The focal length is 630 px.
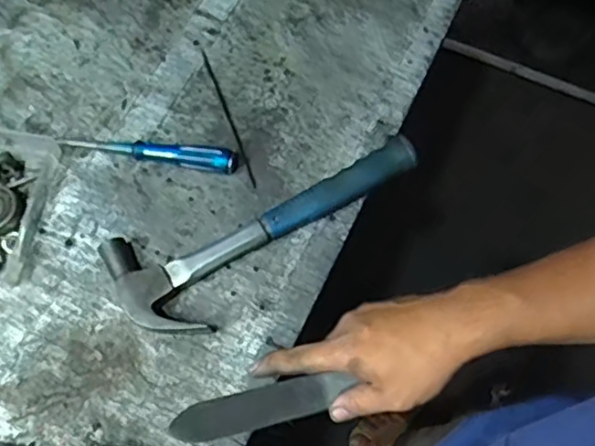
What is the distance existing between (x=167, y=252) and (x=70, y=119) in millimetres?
193

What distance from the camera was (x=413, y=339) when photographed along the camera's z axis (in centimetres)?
47.0

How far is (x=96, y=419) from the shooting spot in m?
0.598

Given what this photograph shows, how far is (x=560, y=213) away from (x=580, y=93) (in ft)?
1.156

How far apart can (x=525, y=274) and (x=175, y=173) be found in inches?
15.01

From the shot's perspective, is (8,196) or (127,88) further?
(127,88)

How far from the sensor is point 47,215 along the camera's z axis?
0.666 meters

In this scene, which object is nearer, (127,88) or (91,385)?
(91,385)

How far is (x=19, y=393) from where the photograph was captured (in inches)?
23.94

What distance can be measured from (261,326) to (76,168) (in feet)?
0.868

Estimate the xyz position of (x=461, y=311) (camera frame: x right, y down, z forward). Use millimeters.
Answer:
(122, 66, 467)

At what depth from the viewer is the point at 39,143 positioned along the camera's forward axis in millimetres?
676

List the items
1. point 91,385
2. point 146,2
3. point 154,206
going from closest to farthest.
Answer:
point 91,385 → point 154,206 → point 146,2

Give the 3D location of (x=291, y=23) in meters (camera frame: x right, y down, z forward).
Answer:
(-0.007, -0.236, 0.744)

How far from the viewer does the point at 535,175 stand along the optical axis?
1.794 meters

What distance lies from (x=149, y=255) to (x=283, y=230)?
0.141 m

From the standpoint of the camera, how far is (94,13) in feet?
2.456

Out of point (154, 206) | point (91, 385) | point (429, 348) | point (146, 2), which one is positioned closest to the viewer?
point (429, 348)

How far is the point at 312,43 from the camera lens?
736 millimetres

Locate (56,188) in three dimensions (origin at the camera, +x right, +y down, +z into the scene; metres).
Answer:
(-0.256, -0.036, 0.674)

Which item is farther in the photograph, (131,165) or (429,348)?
(131,165)

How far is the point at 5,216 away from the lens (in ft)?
2.108

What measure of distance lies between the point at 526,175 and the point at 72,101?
1420 mm
